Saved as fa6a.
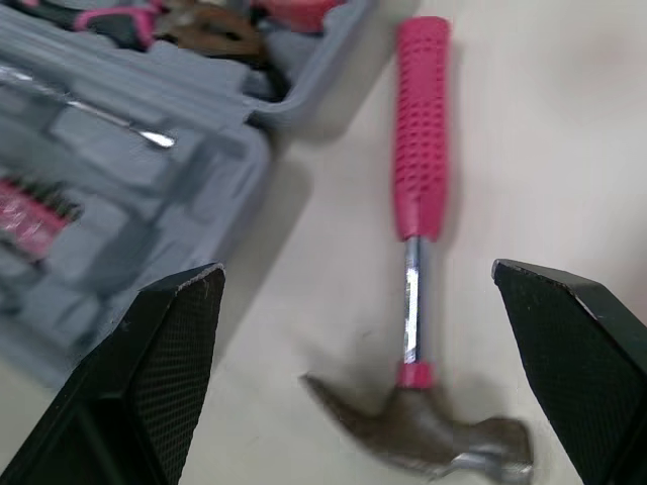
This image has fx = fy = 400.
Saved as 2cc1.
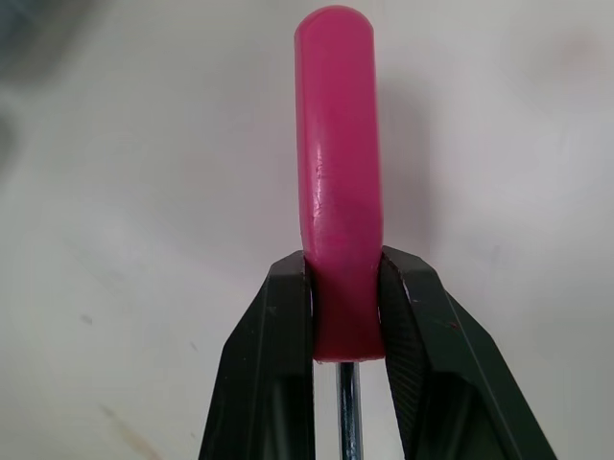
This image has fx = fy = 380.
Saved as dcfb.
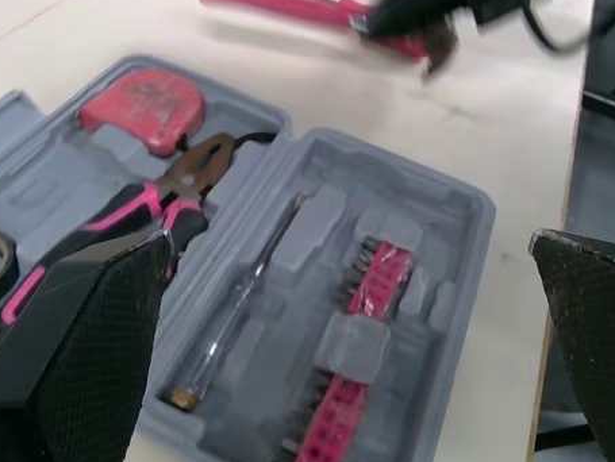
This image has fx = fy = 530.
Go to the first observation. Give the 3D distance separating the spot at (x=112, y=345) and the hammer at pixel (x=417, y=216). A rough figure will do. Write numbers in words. eleven centimetres
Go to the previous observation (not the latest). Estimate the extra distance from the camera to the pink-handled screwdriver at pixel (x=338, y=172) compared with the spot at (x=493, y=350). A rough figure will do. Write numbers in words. two centimetres
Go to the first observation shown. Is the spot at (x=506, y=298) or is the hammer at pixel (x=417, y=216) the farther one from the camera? the hammer at pixel (x=417, y=216)
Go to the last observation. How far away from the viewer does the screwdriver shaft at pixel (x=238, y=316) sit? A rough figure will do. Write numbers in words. twenty-five centimetres
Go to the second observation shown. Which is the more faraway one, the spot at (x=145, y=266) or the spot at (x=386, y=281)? the spot at (x=145, y=266)
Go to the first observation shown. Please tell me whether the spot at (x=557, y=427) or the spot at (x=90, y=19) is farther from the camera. the spot at (x=90, y=19)
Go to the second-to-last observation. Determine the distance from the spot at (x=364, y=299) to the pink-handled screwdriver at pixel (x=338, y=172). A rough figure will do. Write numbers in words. three centimetres
